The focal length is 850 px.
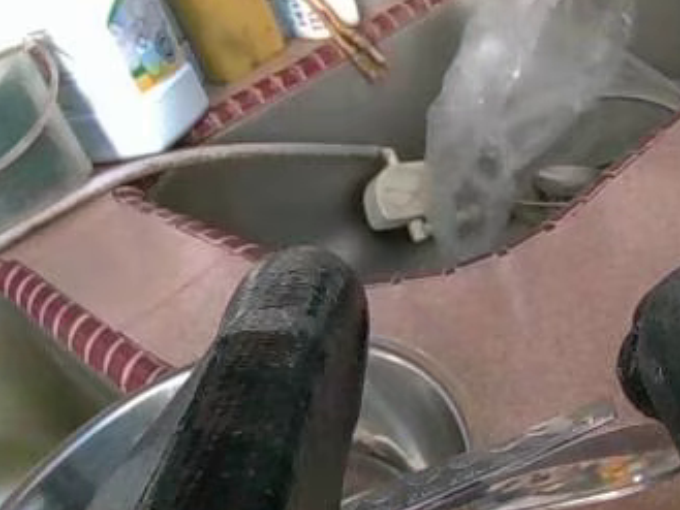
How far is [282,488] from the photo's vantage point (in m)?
0.06

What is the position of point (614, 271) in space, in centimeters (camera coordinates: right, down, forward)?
(9.1, 0.6, 26.9)

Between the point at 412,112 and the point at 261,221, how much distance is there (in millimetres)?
159

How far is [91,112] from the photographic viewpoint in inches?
20.89

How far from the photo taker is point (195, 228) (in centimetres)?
42.8

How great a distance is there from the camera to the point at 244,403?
69 millimetres

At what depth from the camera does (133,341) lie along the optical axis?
0.35m

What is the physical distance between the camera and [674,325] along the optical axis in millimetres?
92

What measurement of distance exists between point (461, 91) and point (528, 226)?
0.12 metres

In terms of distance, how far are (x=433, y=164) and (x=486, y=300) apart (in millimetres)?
324

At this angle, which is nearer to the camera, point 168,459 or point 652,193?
point 168,459

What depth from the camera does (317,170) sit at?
0.61 metres

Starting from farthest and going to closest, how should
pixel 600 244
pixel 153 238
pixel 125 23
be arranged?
pixel 125 23 > pixel 153 238 > pixel 600 244

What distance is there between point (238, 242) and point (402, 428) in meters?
0.19

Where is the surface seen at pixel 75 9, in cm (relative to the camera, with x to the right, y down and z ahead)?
(-15.0, -14.2, 49.6)

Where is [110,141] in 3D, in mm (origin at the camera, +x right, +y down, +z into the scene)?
(-141, -71, 538)

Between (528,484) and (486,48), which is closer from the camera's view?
(528,484)

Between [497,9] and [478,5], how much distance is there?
0.073ft

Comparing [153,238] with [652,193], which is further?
[153,238]

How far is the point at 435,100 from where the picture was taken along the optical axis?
0.62m

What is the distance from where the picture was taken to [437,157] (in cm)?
59.7

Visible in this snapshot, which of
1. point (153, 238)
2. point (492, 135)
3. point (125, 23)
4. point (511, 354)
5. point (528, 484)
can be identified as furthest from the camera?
point (492, 135)

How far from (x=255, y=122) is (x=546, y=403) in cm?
39.7
